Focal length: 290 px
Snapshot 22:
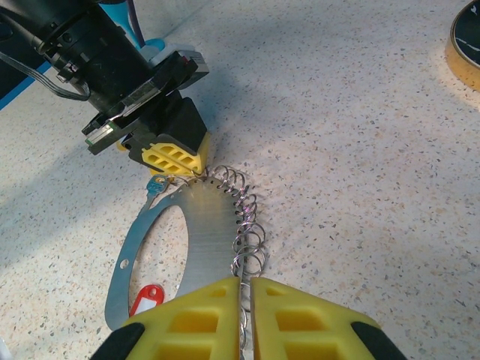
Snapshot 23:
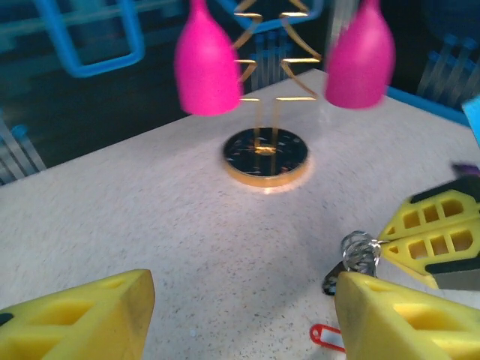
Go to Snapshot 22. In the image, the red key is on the left.
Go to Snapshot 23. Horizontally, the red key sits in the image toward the right.
